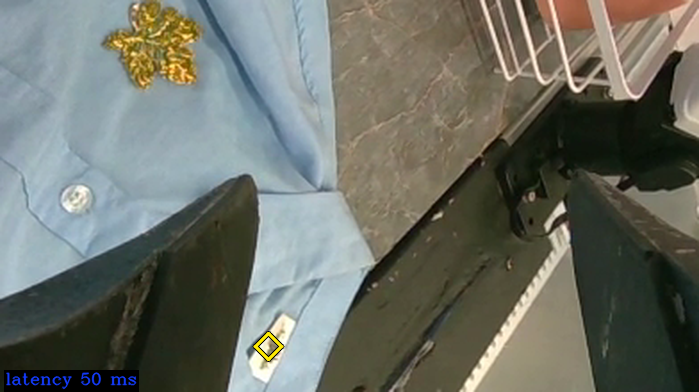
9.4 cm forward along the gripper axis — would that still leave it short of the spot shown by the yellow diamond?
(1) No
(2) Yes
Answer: (1)
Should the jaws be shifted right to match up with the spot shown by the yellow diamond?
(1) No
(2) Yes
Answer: (1)
